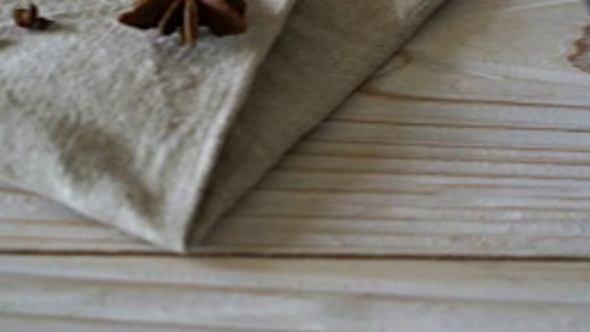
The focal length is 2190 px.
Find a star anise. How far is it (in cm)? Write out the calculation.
Location: (187, 10)
Edges: (117, 16), (245, 12)
Size in the image = √((245 − 117)² + (16 − 12)²) = 128 px
True size ≈ 2.5 cm
Distance from the camera = focal length × true size / size in the image = 2190 × 2.5 / 128 = 42.8 cm
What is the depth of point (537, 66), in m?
0.44
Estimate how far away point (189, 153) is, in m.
0.41
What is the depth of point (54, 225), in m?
0.41
